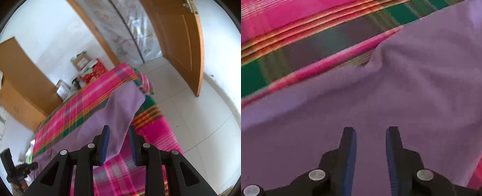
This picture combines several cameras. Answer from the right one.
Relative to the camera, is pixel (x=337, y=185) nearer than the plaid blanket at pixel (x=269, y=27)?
Yes
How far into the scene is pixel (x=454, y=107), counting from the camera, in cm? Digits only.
20.3
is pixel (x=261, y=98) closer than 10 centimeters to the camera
No
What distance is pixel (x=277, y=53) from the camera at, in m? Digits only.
0.215
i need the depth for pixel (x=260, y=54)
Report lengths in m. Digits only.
0.212
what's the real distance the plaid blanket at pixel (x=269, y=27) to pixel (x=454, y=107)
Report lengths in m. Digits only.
0.226
